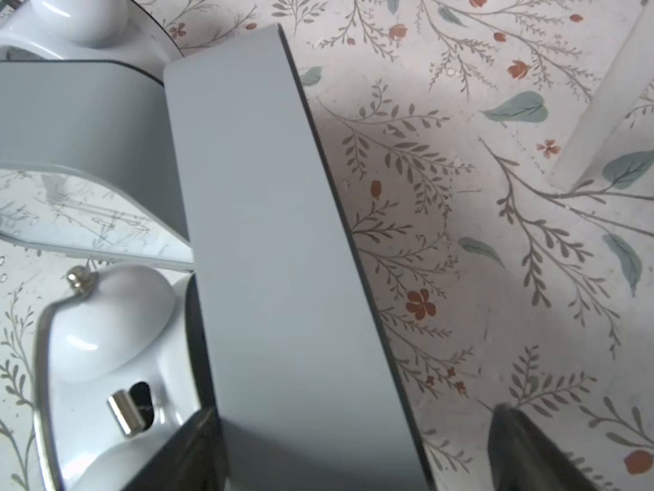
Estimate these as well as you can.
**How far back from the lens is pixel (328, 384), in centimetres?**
About 9.6 centimetres.

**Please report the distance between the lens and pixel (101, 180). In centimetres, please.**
13.6 centimetres.

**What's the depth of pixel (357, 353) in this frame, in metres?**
Maybe 0.096 metres.

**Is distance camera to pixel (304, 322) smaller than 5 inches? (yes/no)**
yes

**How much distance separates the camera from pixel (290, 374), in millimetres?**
Roughly 99 millimetres.

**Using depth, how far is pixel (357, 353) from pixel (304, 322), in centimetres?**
Close to 1.5 centimetres.

